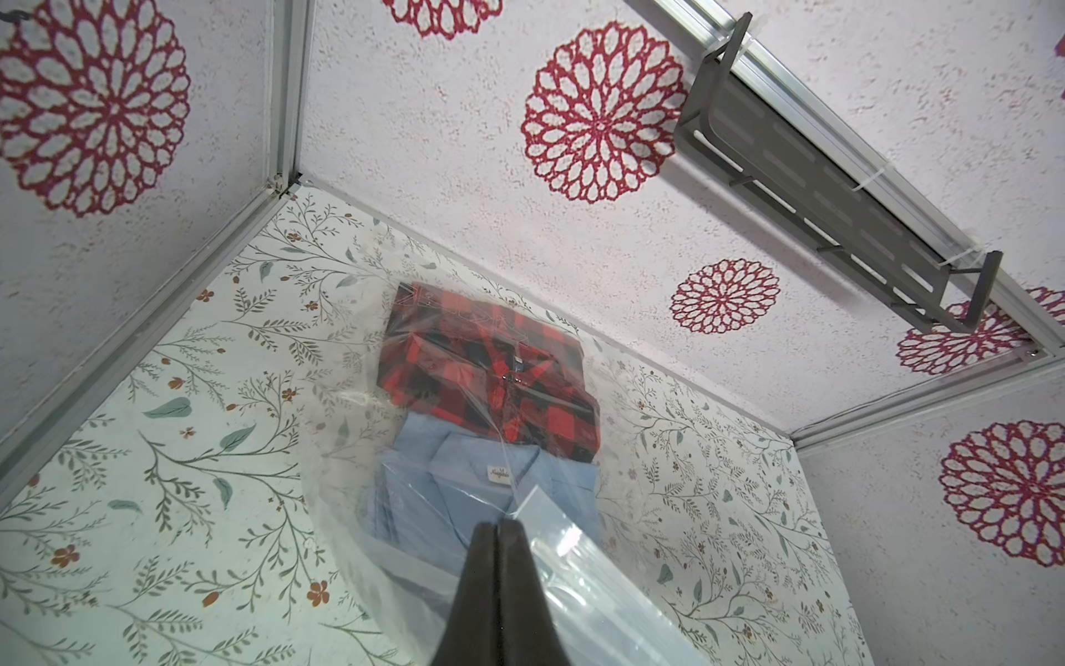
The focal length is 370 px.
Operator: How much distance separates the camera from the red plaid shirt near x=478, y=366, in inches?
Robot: 19.7
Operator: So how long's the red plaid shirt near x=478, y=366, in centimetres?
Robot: 31.3
